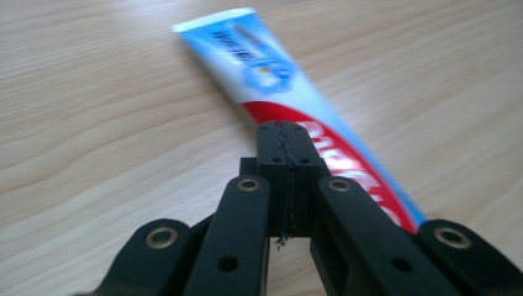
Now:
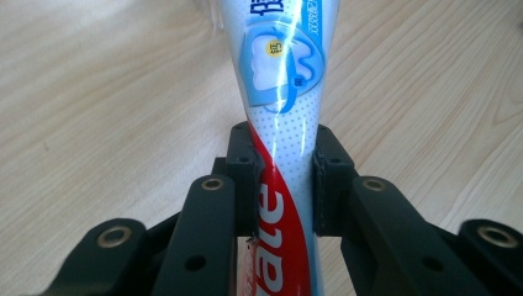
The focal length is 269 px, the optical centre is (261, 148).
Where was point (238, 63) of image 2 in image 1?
moved
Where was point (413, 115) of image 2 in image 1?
[469, 94]
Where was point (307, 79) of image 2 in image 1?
moved
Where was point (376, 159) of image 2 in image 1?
[424, 120]
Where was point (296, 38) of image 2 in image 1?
moved
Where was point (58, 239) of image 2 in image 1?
[88, 91]
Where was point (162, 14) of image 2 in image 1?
out of view
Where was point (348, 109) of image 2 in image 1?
[401, 70]
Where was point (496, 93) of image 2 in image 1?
out of view
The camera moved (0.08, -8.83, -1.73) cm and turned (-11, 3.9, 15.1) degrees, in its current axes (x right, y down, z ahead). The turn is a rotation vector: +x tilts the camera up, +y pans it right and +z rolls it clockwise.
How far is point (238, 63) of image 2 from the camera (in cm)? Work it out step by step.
In image 1: it moved, so can't triangulate
Depth: about 8.7 cm
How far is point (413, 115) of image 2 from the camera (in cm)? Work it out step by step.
In image 1: (469, 94)
Lens distortion: small
With the camera's turn undone = (469, 94) rotated by (11, -3.9, -15.1) degrees = (428, -11)
Disparity in y = -11 - 115 = -126 px
Pixels from centre = -11 - 148 = -159 px
Depth = (focal length * move down - pixels from centre * move ahead) / disparity = (269 * (-8.83) - (-159) * (-1.73)) / (-126) = (-2375.27 - 275.07) / (-126) = -2650.34 / (-126) = 21.0 cm
